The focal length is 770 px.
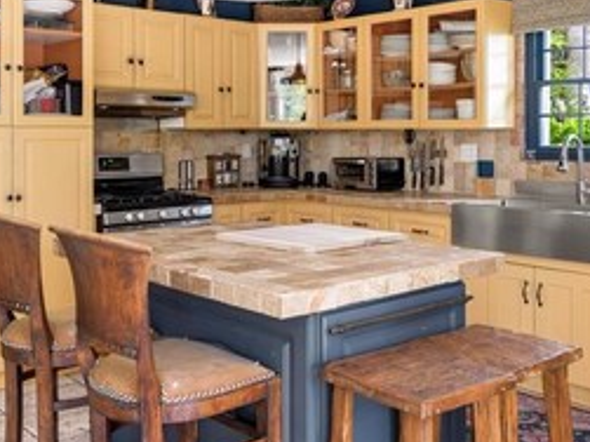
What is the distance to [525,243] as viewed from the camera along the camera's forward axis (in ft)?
13.0

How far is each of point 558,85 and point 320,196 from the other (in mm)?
1586

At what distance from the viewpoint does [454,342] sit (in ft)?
6.91

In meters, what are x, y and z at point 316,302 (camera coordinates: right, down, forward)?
(0.05, 0.18, 1.81)

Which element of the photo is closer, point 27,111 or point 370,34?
point 27,111

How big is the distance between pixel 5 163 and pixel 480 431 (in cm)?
299

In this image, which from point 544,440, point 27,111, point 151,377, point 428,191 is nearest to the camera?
point 151,377

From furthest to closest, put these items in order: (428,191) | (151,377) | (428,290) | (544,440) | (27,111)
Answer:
(428,191)
(27,111)
(544,440)
(428,290)
(151,377)

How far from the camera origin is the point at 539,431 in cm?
352

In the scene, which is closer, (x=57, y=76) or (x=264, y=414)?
(x=264, y=414)

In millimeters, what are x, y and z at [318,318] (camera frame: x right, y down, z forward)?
(58, 245, 1995)

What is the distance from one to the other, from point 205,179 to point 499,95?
2.13m

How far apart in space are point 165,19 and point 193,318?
2.92 metres

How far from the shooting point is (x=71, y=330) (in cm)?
237

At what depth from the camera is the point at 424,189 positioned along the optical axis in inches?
202

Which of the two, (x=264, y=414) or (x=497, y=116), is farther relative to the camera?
(x=497, y=116)

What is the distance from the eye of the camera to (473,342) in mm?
2109

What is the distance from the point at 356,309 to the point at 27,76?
9.18 feet

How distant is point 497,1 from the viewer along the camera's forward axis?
4.55 metres

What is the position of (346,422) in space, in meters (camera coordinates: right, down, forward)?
(0.12, 0.48, 1.91)

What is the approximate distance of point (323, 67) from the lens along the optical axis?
5.35m

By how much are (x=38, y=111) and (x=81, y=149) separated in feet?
1.01

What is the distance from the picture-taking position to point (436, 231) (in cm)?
435
